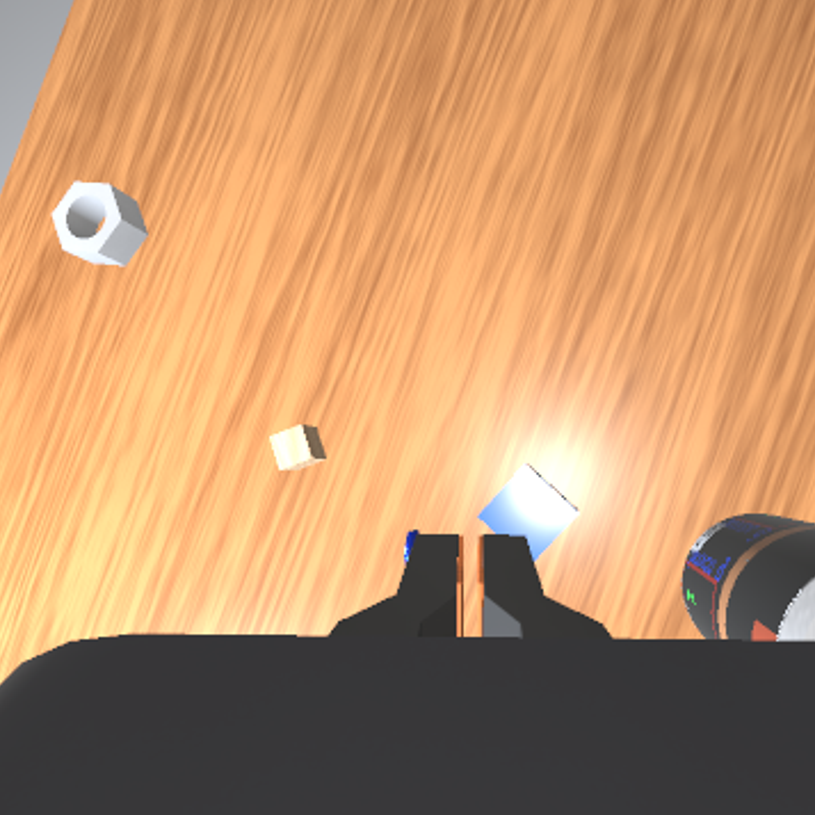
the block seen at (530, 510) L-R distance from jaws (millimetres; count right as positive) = 26
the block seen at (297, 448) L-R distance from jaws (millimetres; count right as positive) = -86
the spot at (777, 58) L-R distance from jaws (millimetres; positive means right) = 147
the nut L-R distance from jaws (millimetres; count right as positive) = -220
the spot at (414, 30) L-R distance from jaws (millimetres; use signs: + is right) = -32
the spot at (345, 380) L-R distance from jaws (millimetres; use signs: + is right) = -66
